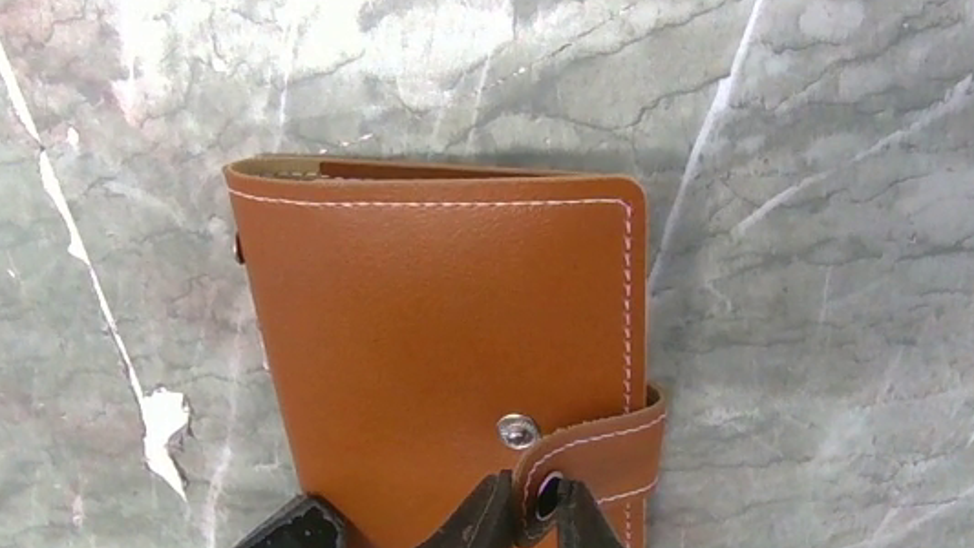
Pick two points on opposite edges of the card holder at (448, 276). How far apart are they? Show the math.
Physical size ≈ 7.7 cm
Edge pixels: (271, 371), (644, 340)
Size in pixels = √((644 - 271)² + (371 - 340)²) = 374 px
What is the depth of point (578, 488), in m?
0.133
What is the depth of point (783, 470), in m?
0.180
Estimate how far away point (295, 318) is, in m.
0.155
